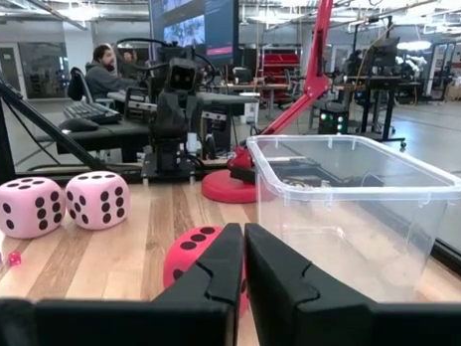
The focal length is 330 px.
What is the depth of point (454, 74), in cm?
536.1
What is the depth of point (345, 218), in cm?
30.5
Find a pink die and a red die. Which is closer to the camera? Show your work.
Pink die: pixel (27, 202), depth ≈ 48.4 cm
Red die: pixel (190, 245), depth ≈ 33.7 cm
Comparison: 33.7 < 48.4
Answer: red die
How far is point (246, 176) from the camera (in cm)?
65.9
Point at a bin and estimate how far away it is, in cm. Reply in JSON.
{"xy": [354, 199], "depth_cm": 28.6}
